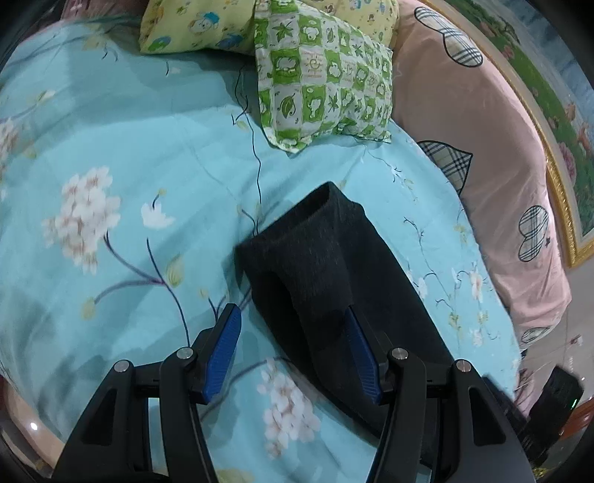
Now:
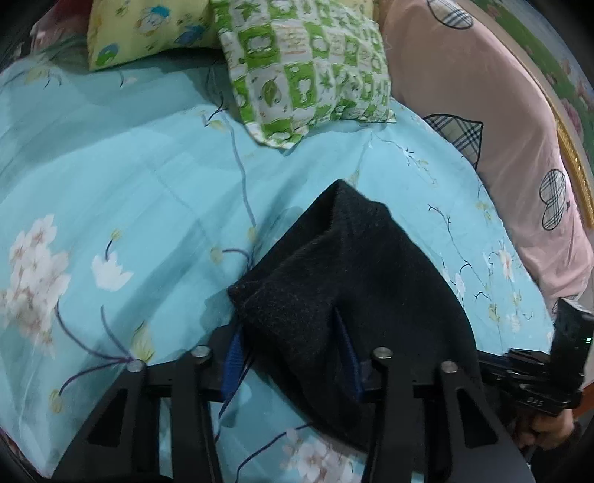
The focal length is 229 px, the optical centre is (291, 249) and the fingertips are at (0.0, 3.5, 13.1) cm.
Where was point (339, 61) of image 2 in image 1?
[347, 86]
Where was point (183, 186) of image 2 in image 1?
[214, 166]
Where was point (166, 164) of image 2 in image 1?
[202, 148]
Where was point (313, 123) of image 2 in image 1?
[317, 135]
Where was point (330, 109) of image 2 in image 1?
[333, 125]
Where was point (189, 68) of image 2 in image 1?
[223, 69]
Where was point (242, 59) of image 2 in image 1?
[270, 74]
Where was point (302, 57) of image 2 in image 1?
[318, 81]
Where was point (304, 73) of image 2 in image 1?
[317, 94]
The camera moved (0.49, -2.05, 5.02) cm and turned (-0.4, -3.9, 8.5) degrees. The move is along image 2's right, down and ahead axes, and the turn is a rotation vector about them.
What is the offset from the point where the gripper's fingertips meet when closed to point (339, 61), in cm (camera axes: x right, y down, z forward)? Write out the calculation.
In image 1: (347, 86)
Lens distortion: too large to triangulate
Depth ≈ 19.2 cm
Right of the camera ≈ 5.4 cm
Down from the camera ≈ -21.5 cm
From the fingertips = (right, down, depth) − fingertips = (5.4, -21.5, 19.2) − (0.0, 3.5, 13.1) = (5.4, -25.0, 6.1) cm
Would closing now pinch that exact spot? no
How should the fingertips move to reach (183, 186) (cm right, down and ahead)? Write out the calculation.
In image 1: (214, 166)
Lens distortion: significant, but it mostly cancels in the depth
With the camera's turn undone = (214, 166) rotated by (0.4, 3.9, -8.5) degrees = (220, 177)
Shift in x = 220 − 183 = 37 px
Pixels from centre = 220 − 291 = -71 px
Depth = (focal length × move right − pixels from centre × move ahead) ÷ shift = (229 × 0.49 − (-71) × 5.02) ÷ 37 = (112.21 − (-356.42)) ÷ 37 = 468.63 ÷ 37 = 12.7 cm
Right of the camera ≈ -6.8 cm
Down from the camera ≈ -3.9 cm
From the fingertips = (right, down, depth) − fingertips = (-6.8, -3.9, 12.7) − (0.0, 3.5, 13.1) = (-6.8, -7.4, -0.4) cm
Would closing now pinch that exact spot? no
